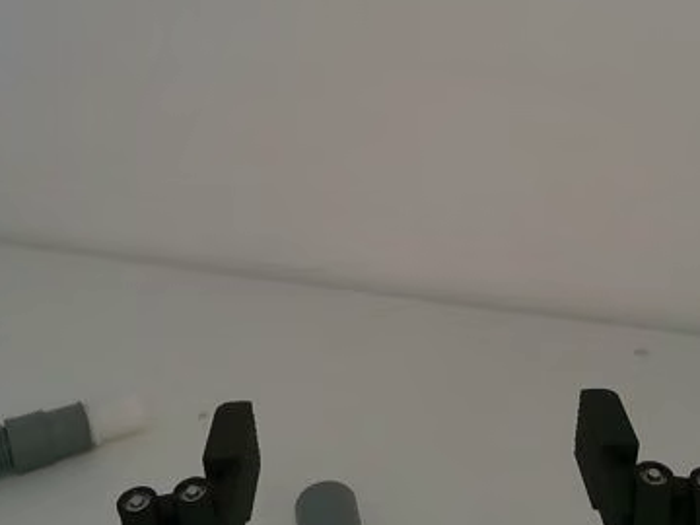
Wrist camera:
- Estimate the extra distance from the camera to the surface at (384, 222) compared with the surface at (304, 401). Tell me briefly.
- 13 centimeters.
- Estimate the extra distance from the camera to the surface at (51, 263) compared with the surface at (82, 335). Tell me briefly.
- 8 centimeters.
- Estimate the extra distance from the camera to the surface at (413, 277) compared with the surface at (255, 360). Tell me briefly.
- 11 centimeters.
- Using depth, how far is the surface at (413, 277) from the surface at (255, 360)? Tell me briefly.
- Approximately 16 centimeters.
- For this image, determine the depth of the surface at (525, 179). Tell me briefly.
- 51 centimeters, roughly.
